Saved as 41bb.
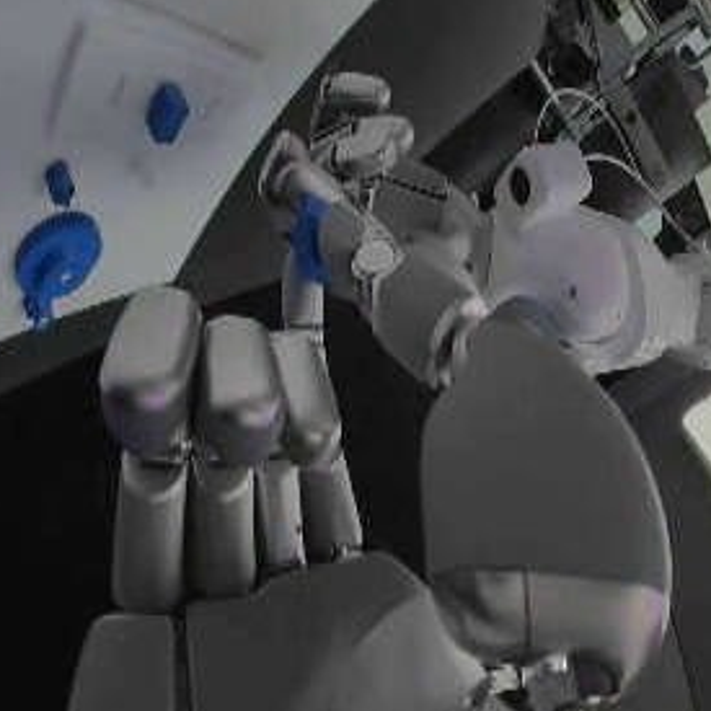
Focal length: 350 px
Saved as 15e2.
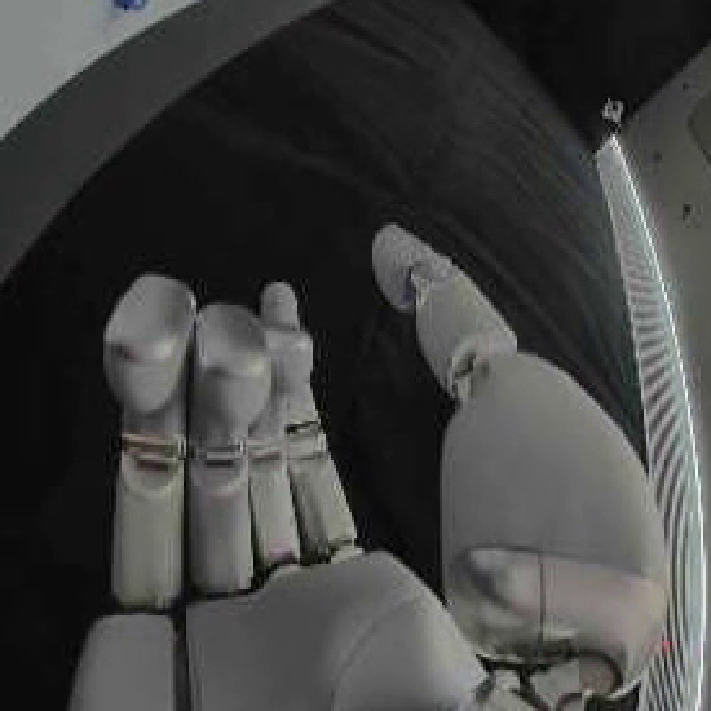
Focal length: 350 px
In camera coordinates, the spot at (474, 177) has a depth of 1183mm.
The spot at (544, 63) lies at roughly 2098mm from the camera.
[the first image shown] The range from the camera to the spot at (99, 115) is 133mm.
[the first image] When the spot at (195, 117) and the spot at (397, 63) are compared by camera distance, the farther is the spot at (397, 63).
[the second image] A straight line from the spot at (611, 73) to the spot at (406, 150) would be 2299mm long.
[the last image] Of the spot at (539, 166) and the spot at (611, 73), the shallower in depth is the spot at (539, 166).
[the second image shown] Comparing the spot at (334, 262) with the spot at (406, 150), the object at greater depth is the spot at (406, 150).
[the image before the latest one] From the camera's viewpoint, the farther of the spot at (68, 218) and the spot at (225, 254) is the spot at (225, 254).
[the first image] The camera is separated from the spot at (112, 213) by 201mm.
